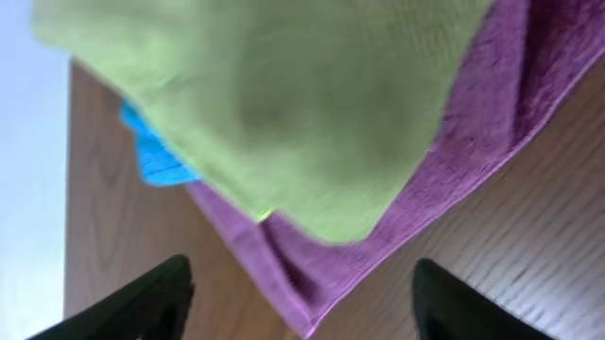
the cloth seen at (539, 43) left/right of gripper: right
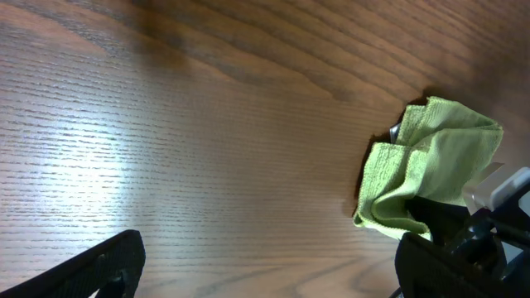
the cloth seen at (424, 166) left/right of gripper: right
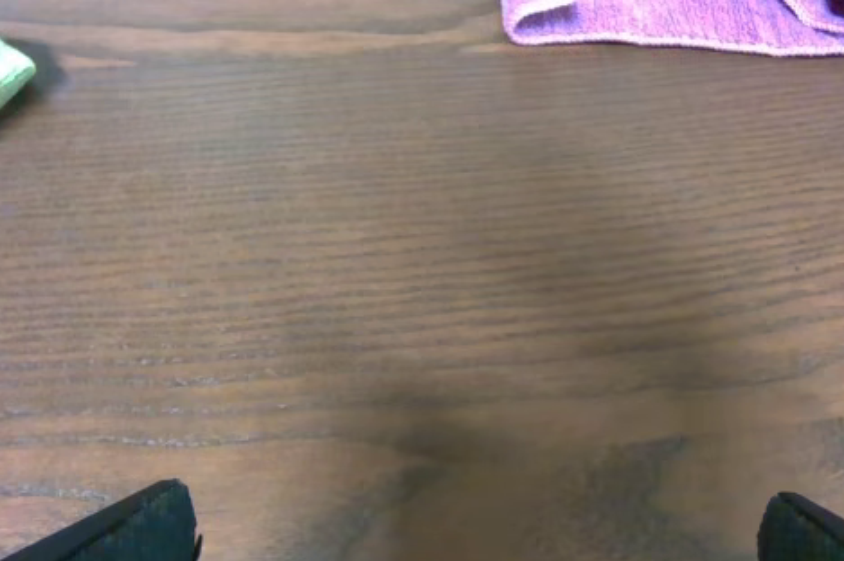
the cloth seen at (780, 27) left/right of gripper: right
